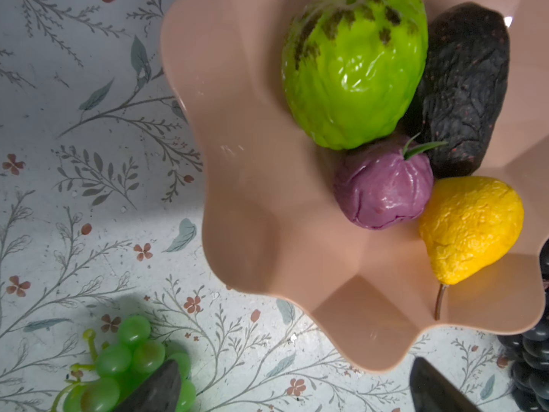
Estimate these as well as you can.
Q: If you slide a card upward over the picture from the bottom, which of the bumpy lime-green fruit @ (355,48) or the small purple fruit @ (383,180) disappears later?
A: the bumpy lime-green fruit
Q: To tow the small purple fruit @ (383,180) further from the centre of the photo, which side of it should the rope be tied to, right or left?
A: right
